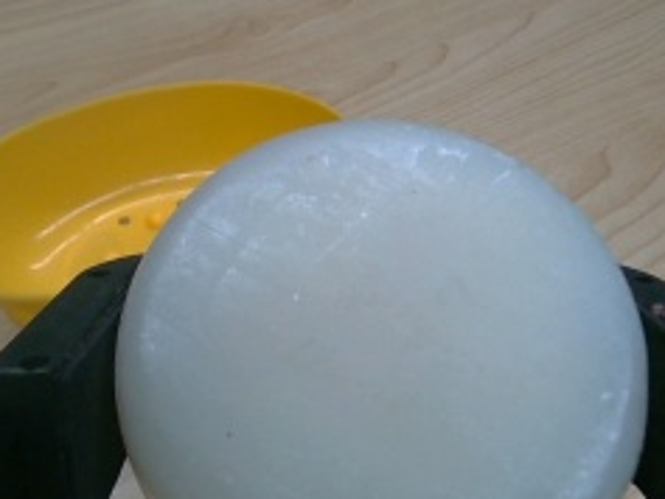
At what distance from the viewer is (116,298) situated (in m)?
0.082

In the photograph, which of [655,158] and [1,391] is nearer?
[1,391]

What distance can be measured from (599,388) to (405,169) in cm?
3.5

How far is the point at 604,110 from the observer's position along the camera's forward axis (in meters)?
0.303

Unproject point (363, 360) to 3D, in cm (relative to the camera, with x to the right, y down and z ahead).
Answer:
(0.3, 1.3, 7.0)

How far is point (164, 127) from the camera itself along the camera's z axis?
0.650 feet

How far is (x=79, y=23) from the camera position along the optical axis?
30.1cm

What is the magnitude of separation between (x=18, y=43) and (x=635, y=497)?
31.8cm

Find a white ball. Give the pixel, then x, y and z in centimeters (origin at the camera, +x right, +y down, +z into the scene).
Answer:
[380,357], at (0.5, 1.2, 7.0)

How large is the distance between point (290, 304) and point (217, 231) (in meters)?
0.014

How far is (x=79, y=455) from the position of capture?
0.069 metres

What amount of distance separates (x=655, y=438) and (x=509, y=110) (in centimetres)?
23.7

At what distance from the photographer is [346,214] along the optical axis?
0.077 metres

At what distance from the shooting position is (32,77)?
10.78 inches

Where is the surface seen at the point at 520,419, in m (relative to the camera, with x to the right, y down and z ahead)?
(0.021, 0.019, 0.069)

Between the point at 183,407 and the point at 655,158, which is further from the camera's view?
the point at 655,158

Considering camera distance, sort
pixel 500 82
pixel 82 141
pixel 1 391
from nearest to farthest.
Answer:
pixel 1 391
pixel 82 141
pixel 500 82

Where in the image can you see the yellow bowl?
(85, 200)

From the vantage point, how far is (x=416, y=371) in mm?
70
